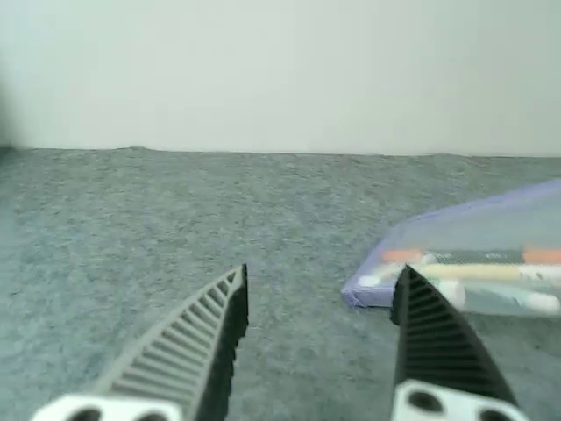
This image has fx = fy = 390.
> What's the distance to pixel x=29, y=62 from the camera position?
Approximately 40.9 centimeters.
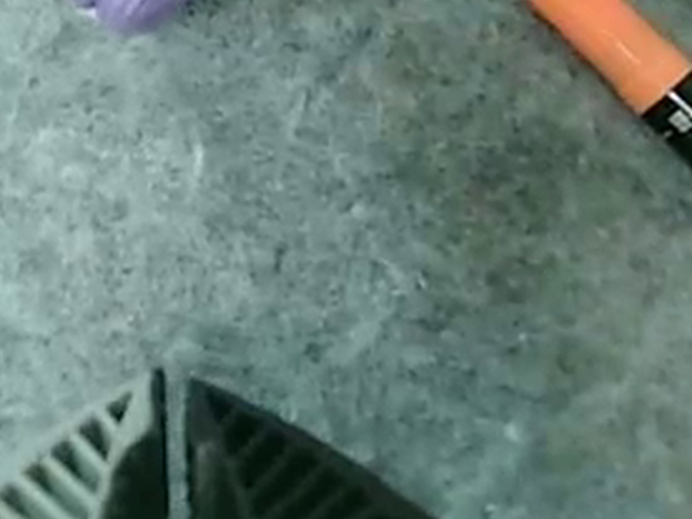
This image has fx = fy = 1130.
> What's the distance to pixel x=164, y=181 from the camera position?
Approximately 16.0 centimeters.
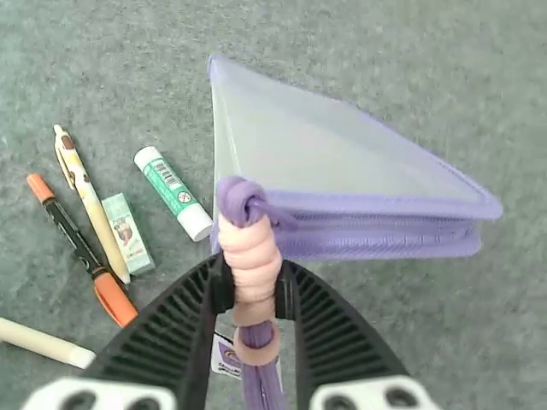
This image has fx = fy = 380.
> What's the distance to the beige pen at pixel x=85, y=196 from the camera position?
Approximately 28.6 centimeters.
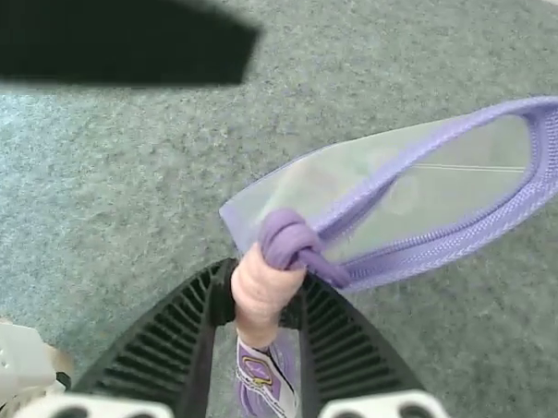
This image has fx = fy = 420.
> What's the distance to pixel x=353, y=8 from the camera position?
Approximately 41.4 centimeters.
